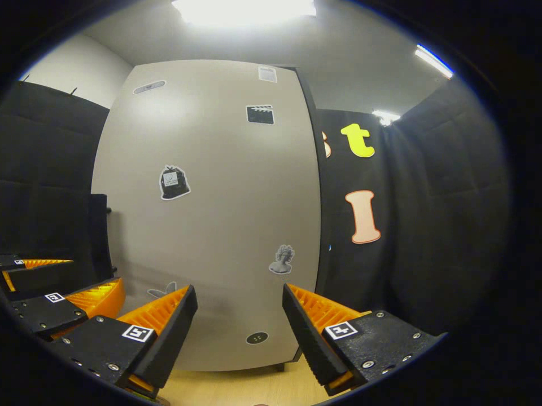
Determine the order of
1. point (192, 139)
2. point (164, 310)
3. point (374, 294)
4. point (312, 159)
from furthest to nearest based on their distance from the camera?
point (374, 294) > point (312, 159) > point (192, 139) > point (164, 310)

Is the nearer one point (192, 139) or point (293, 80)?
point (192, 139)

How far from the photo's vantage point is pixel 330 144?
0.951 meters

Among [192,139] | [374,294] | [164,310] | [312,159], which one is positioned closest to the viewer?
[164,310]

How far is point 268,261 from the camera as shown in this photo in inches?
9.98

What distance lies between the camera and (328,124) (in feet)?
3.250

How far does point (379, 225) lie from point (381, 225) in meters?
0.016

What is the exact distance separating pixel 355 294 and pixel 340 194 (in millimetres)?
557

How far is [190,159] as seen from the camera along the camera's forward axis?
234 mm

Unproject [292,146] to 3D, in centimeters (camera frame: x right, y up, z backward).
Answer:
(3.7, 10.4, -27.9)

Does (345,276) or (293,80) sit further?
(345,276)

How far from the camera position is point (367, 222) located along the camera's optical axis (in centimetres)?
79.0

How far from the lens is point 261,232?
0.833 feet

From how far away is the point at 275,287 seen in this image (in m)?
0.255

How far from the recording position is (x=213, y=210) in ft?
0.779

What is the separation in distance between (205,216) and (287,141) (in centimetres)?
18.5

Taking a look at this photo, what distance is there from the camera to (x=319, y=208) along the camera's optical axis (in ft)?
0.920

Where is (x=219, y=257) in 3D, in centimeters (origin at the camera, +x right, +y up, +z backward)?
(-7.0, -8.9, -23.4)

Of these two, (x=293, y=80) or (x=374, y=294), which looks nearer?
(x=293, y=80)

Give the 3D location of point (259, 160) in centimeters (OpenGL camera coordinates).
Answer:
(-1.5, 7.2, -26.3)

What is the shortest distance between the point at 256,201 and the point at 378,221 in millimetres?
794

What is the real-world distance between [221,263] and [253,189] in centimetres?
13.0

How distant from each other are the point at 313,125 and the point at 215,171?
0.195 meters
